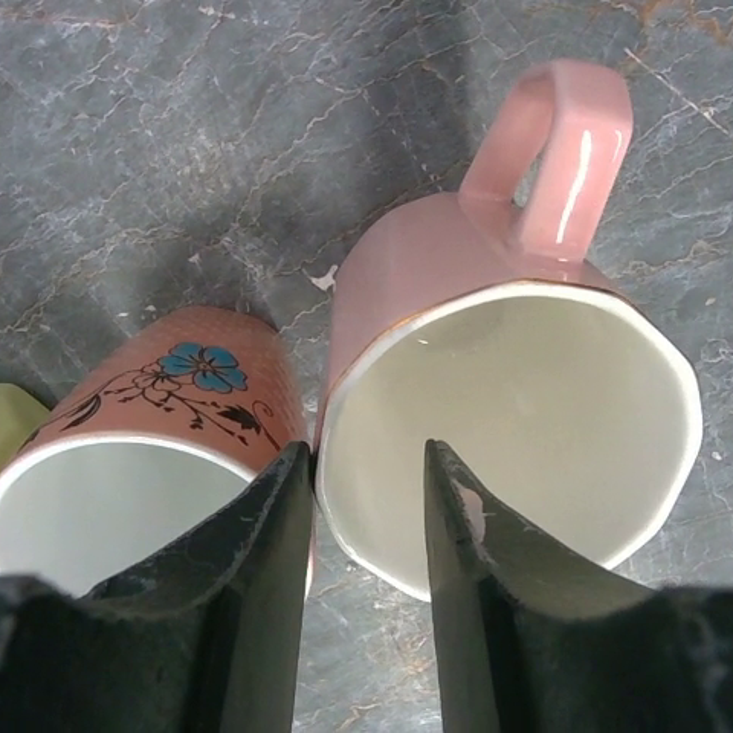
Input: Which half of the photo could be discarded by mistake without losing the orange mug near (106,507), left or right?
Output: Right.
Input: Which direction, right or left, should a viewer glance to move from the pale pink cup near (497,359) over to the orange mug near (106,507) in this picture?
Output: Left.
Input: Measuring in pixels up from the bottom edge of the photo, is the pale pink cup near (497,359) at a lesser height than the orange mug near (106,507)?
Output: No.
